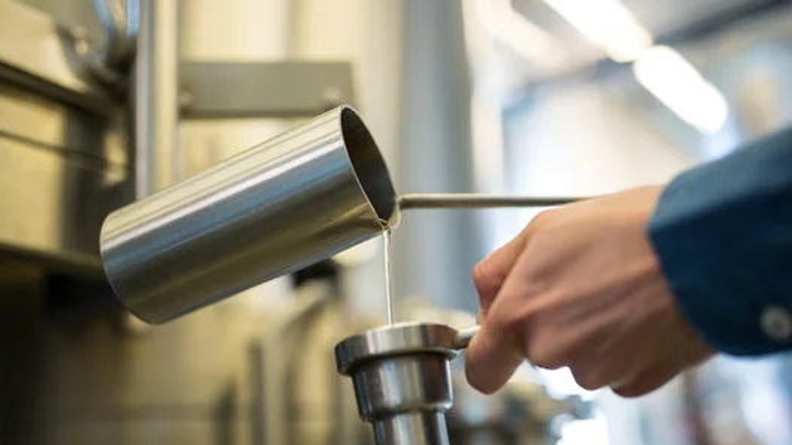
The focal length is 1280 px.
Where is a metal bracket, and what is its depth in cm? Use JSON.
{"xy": [262, 89], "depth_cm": 91.3}
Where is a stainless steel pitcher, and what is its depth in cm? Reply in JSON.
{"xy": [262, 219], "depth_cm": 64.6}
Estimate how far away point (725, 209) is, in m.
0.598
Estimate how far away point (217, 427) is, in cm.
104.0
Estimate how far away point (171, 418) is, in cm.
101.4
